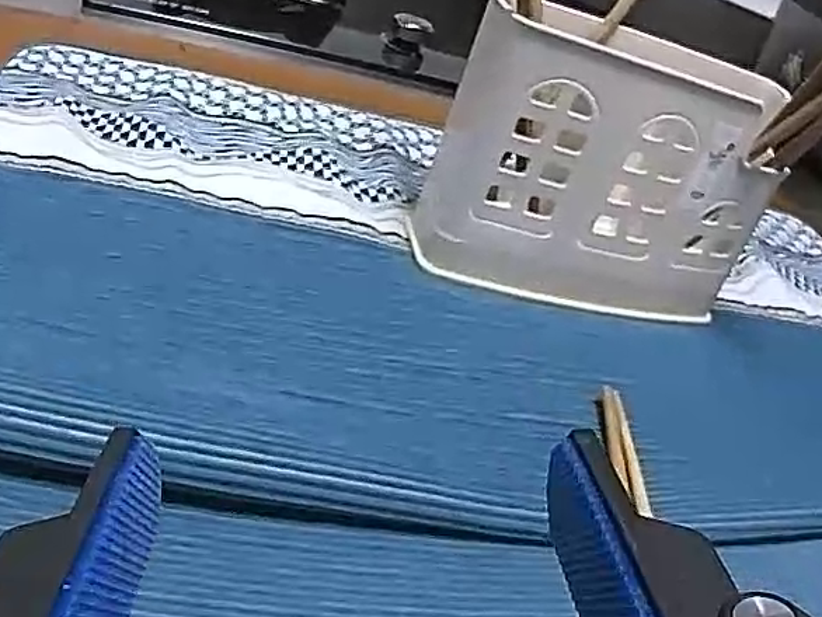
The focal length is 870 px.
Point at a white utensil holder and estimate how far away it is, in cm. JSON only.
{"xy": [591, 178], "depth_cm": 42.6}
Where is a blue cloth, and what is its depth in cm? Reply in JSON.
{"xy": [21, 312], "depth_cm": 32.2}
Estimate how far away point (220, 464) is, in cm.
27.9
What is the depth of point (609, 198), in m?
0.433
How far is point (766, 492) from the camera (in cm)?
36.3
